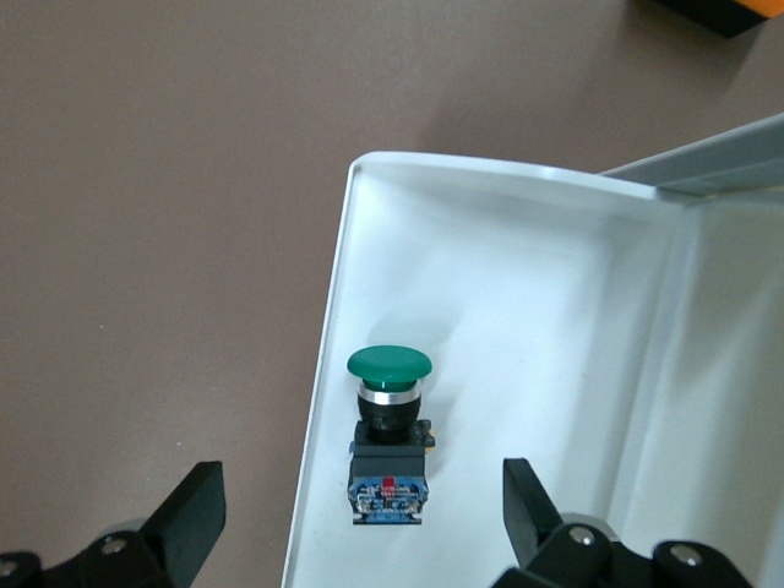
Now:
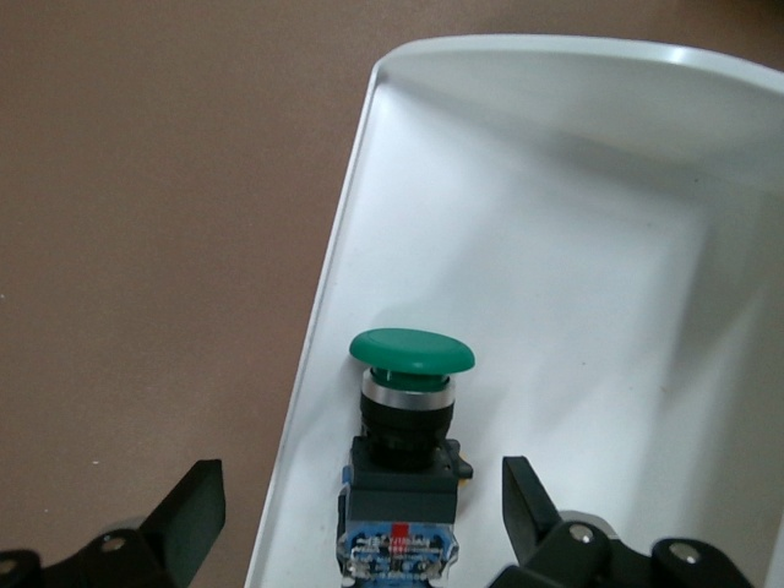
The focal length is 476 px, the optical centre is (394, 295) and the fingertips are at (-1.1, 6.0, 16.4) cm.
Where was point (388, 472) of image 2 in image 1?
[378, 445]
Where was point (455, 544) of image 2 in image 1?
[426, 489]
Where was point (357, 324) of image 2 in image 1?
[354, 343]
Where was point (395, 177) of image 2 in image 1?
[377, 235]
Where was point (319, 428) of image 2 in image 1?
[336, 414]
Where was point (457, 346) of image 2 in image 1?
[420, 358]
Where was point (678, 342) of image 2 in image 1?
[593, 340]
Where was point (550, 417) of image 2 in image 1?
[499, 400]
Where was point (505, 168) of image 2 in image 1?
[453, 225]
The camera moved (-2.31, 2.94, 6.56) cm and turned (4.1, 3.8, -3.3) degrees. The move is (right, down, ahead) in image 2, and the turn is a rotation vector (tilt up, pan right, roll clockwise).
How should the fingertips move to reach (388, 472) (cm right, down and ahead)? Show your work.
Same point in image 1: (378, 445)
Lens distortion: small
With the camera's turn undone = (378, 445) rotated by (-4.1, -3.8, 3.3) degrees = (336, 482)
Disparity in x = 336 - 388 = -52 px
Pixels from centre = 336 - 394 = -58 px
Depth = (focal length * move right - pixels from centre * move ahead) / disparity = (476 * (-2.31) - (-58) * 6.56) / (-52) = (-1099.56 - (-380.48)) / (-52) = -719.08 / (-52) = 13.8 cm
Right of the camera = (x - centre x) * depth / focal length = (388 - 394) * 13.8 / 476 = -0.2 cm
Down from the camera = (y - centre y) * depth / focal length = (472 - 295) * 13.8 / 476 = 5.1 cm
From the fingertips = (right, down, depth) - fingertips = (-0.2, 5.1, 13.8) - (-1.1, 6.0, 16.4) = (0.9, -0.9, -2.6) cm
Between the fingers? maybe
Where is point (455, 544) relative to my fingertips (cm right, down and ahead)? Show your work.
Same point in image 1: (426, 489)
Lens distortion: small
With the camera's turn undone = (426, 489) rotated by (-4.1, -3.8, 3.3) degrees = (382, 530)
Disparity in x = 382 - 455 = -73 px
Pixels from centre = 382 - 394 = -12 px
Depth = (focal length * move right - pixels from centre * move ahead) / disparity = (476 * (-2.31) - (-12) * 6.56) / (-73) = (-1099.56 - (-78.72)) / (-73) = -1020.84 / (-73) = 14.0 cm
Right of the camera = (x - centre x) * depth / focal length = (455 - 394) * 14.0 / 476 = 1.8 cm
Down from the camera = (y - centre y) * depth / focal length = (544 - 295) * 14.0 / 476 = 7.3 cm
From the fingertips = (right, down, depth) - fingertips = (1.8, 7.3, 14.0) - (-1.1, 6.0, 16.4) = (2.9, 1.3, -2.4) cm
Between the fingers? maybe
